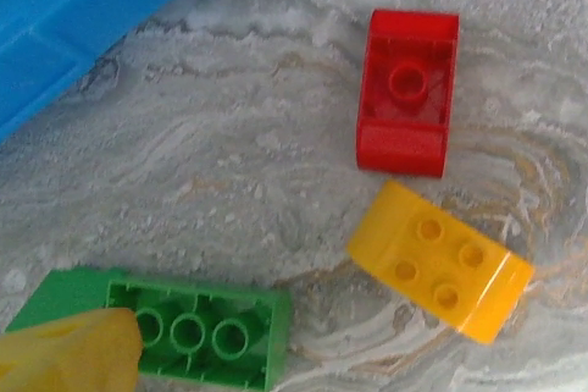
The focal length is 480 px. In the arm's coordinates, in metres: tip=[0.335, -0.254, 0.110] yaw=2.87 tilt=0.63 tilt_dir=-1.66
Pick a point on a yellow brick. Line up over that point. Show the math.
Yellow brick: pixel (441, 279)
Where the gripper would land: (392, 292)
Gap right in the image ≈ 0.015 m
Gap up in the image ≈ 0.004 m
Image right, in the arm's axes = (cos(yaw), sin(yaw)) = (cos(2.87), sin(2.87)) = (-0.963, 0.268)
Image up, in the arm's axes = (-sin(yaw), cos(yaw)) = (-0.268, -0.963)
Move = gap right * image right + gap up * image up = 0.015 * (-0.963, 0.268) + 0.004 * (-0.268, -0.963) = (-0.016, 0.000) m
Goal = tip + move = (0.335, -0.254) + (-0.016, 0.000) = (0.319, -0.254) m
Length of the move = sqrt((-0.016)^2 + 0.000^2) = 0.016 m
Lined up before moving (within 0.02 m)? 0.016 < 0.02, so yes
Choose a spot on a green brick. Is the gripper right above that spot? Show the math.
Green brick: pixel (195, 333)
Where the gripper would land: (392, 292)
Gap right in the image ≈ -0.072 m
Gap up in the image ≈ -0.017 m
Image right, in the arm's axes = (cos(yaw), sin(yaw)) = (cos(2.87), sin(2.87)) = (-0.963, 0.268)
Image up, in the arm's axes = (-sin(yaw), cos(yaw)) = (-0.268, -0.963)
Move = gap right * image right + gap up * image up = -0.072 * (-0.963, 0.268) + (-0.017) * (-0.268, -0.963) = (0.074, -0.003) m
Goal = tip + move = (0.335, -0.254) + (0.074, -0.003) = (0.409, -0.257) m
Length of the move = sqrt(0.074^2 + (-0.003)^2) = 0.074 m
Lined up (within 0.02 m)? 0.074 >= 0.02, so no
